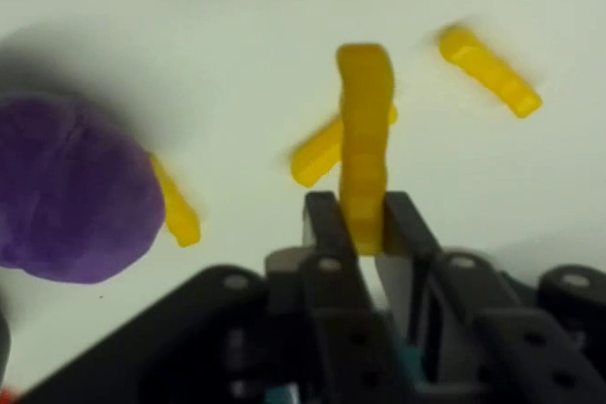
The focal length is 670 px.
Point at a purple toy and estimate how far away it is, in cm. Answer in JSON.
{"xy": [42, 192], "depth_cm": 22.8}
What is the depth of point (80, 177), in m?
0.234
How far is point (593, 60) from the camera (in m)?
0.281
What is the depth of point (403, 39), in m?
0.266
